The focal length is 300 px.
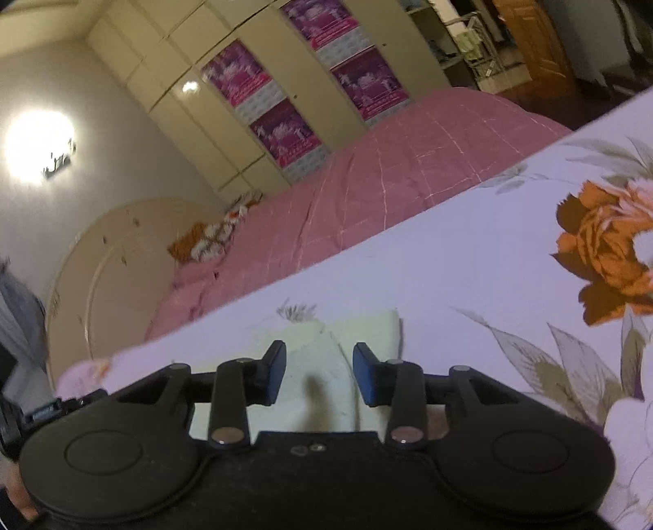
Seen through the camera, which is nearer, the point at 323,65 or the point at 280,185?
the point at 323,65

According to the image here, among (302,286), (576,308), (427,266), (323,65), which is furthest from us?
(323,65)

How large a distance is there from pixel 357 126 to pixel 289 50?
2.633ft

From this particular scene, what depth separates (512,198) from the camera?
20.3 centimetres

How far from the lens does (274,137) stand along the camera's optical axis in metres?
2.199

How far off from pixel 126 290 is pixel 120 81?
1.948m

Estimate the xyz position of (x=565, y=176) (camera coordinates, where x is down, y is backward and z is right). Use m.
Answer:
(-0.083, -0.175, 0.197)

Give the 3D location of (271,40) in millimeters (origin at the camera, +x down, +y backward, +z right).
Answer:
(-1748, -1683, -364)

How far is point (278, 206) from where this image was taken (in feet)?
5.668

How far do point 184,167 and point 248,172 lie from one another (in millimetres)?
556

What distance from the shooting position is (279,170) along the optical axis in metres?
2.381

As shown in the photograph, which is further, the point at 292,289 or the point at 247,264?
the point at 247,264

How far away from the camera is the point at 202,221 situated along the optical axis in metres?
2.129

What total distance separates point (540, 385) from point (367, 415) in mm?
92

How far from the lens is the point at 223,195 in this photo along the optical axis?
2.533 metres

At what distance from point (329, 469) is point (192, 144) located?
2709mm

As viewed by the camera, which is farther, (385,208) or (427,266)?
(385,208)

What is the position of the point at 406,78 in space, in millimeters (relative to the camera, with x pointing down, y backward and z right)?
(-1506, -1844, 640)

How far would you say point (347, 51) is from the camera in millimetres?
1740

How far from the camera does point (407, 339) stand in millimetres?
179

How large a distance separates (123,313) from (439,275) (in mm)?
1598

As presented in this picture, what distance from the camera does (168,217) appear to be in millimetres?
1870

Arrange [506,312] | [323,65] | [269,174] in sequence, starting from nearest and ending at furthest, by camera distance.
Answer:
1. [506,312]
2. [323,65]
3. [269,174]
